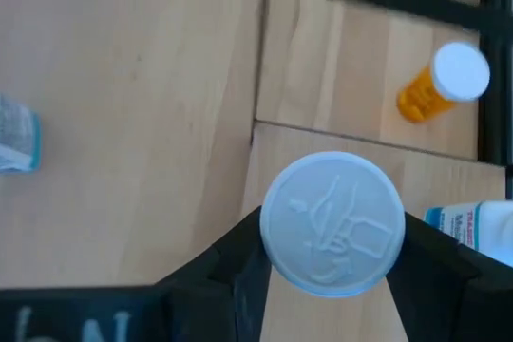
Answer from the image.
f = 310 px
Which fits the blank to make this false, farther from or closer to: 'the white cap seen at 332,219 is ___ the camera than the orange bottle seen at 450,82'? farther from
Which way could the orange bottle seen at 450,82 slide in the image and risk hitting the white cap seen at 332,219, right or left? left
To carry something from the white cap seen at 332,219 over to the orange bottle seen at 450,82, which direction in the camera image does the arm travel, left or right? right
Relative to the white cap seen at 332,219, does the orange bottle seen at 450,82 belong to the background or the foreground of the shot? the background
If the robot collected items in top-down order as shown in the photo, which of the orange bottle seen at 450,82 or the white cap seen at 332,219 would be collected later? the white cap
